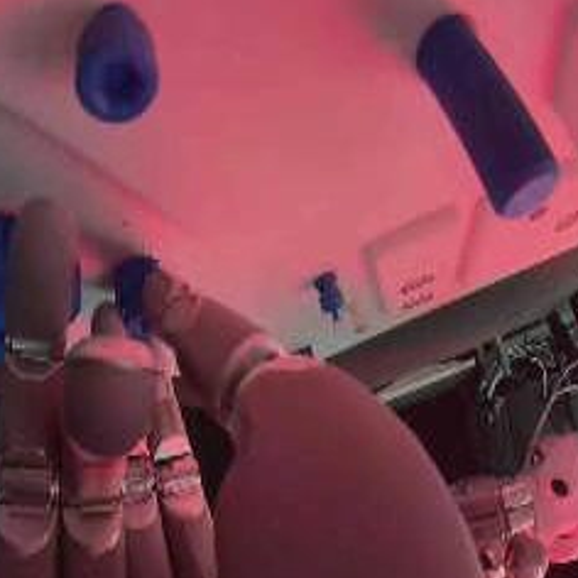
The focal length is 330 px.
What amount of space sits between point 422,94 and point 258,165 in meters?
0.049

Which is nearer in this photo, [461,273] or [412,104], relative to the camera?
[412,104]

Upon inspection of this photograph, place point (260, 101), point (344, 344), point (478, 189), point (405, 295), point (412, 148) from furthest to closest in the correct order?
point (344, 344) > point (405, 295) > point (478, 189) > point (412, 148) > point (260, 101)

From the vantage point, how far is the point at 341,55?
7.2 cm

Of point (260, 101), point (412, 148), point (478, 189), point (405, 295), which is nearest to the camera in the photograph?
point (260, 101)

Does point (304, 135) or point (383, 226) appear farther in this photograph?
point (383, 226)

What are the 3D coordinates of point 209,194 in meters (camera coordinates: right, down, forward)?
(-0.023, -0.023, 0.097)

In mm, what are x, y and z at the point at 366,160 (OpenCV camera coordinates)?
(26, -35, 111)

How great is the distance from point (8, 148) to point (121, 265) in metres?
0.059

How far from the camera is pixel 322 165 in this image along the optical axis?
0.107 metres

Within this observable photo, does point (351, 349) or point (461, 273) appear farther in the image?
point (351, 349)

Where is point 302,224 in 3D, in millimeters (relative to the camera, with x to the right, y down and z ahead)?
(6, -21, 135)

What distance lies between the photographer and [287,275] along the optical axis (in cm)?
17.2

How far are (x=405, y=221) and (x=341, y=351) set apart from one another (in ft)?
0.620

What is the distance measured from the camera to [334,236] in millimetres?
153

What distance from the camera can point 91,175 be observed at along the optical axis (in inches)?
3.27

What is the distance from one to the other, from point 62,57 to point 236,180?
0.056m

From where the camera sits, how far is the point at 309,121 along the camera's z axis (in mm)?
89

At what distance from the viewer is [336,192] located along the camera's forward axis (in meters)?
0.122

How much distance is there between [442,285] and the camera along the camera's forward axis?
23.8cm

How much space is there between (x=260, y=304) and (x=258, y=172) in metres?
0.098

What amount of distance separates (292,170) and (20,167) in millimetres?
78

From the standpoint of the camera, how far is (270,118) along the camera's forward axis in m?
0.084
